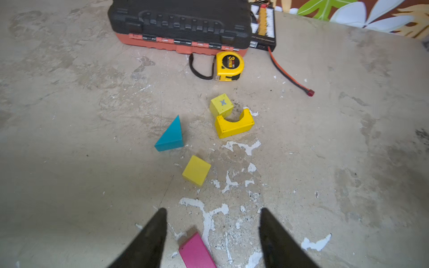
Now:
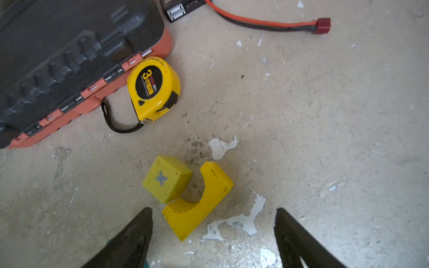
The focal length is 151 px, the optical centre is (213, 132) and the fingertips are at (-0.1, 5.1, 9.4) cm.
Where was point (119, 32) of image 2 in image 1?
[235, 33]
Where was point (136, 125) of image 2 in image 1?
[208, 76]
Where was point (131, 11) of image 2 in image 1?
[245, 30]
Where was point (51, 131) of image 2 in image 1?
[147, 46]
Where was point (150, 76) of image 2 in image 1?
[232, 60]
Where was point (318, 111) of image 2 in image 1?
[296, 122]
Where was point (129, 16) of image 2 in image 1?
[243, 31]
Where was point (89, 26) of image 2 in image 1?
[222, 20]
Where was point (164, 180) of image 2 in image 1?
[224, 104]
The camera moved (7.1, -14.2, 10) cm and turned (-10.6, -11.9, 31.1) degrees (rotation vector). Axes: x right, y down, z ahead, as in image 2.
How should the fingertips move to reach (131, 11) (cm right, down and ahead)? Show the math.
Match in image 1: (245, 30)
Lens distortion: small, but non-square pixels can throw off triangulation
Estimated depth ≈ 13.7 cm
Right of the camera ≈ -7.4 cm
Down from the camera ≈ -10.3 cm
Offset = (right, down, depth) − fingertips = (-7.4, -10.3, 13.7) − (-0.1, 5.1, 9.4) = (-7.3, -15.4, 4.3) cm
Between the fingers? no
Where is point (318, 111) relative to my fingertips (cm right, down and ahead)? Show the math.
Match in image 1: (296, 122)
Lens distortion: small
Without the rotation = (296, 122) rotated by (10.6, 11.9, -31.1) degrees = (318, 30)
Shift in y = 30 − 111 = -81 px
Pixels from centre = 30 − 132 = -102 px
Depth = (focal length × move down − pixels from centre × move ahead) / shift = (151 × (-14.2) − (-102) × 10) / (-81) = (-2144.2 − (-1020)) / (-81) = -1124.2 / (-81) = 13.9 cm
Right of the camera = (x − centre x) × depth / focal length = (318 − 213) × 13.9 / 151 = 9.7 cm
Down from the camera = (y − centre y) × depth / focal length = (111 − 132) × 13.9 / 151 = -1.9 cm
Offset = (right, down, depth) − fingertips = (9.7, -1.9, 13.9) − (-0.1, 5.1, 9.4) = (9.8, -7.0, 4.5) cm
Between the fingers? no
